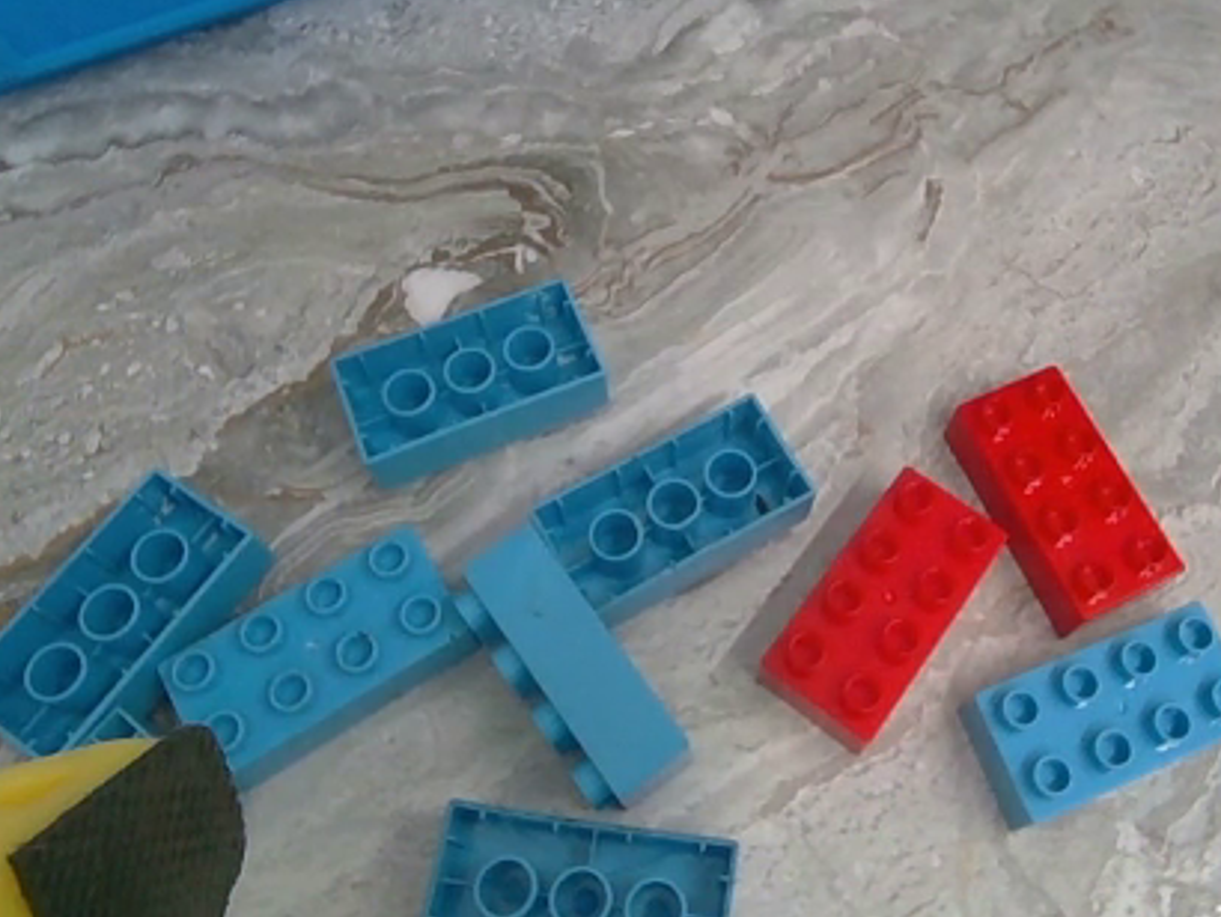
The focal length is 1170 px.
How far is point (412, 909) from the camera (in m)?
0.26
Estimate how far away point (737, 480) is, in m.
0.30
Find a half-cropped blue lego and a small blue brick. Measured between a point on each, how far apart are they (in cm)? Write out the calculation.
Half-cropped blue lego: at (67, 680), depth ≈ 26.2 cm
Small blue brick: at (1148, 698), depth ≈ 27.8 cm
Difference across the image ≈ 25.0 cm
Depth difference = 27.8 − 26.2 = 1.6 cm
Total distance = √(difference across the image² + depth difference²) = √(25.0² + 1.6²) = 25.1 cm
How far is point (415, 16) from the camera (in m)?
0.38
